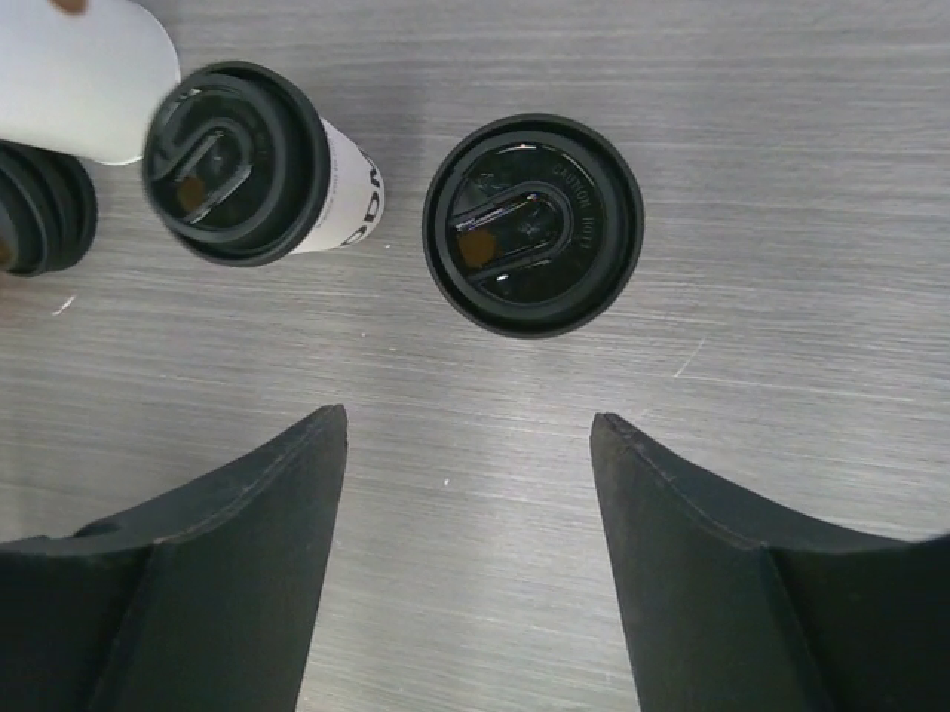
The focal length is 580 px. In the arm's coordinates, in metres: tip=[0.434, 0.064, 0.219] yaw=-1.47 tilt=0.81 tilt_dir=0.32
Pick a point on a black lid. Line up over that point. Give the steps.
Black lid: pixel (532, 223)
Going straight down, the gripper lands at: (548, 357)
Gap right in the picture ≈ 0.004 m
Gap up in the picture ≈ 0.063 m
Picture right, in the arm's axes = (cos(yaw), sin(yaw)) = (cos(-1.47), sin(-1.47)) = (0.101, -0.995)
Picture up, in the arm's axes = (-sin(yaw), cos(yaw)) = (0.995, 0.101)
Move = gap right × picture right + gap up × picture up = 0.004 × (0.101, -0.995) + 0.063 × (0.995, 0.101) = (0.063, 0.002) m
New position = tip + move = (0.434, 0.064) + (0.063, 0.002) = (0.497, 0.066) m
Length of the move = √(0.063² + 0.002²) = 0.063 m
Lined up before moving (within 0.02 m)? 0.063 ≥ 0.02, so no
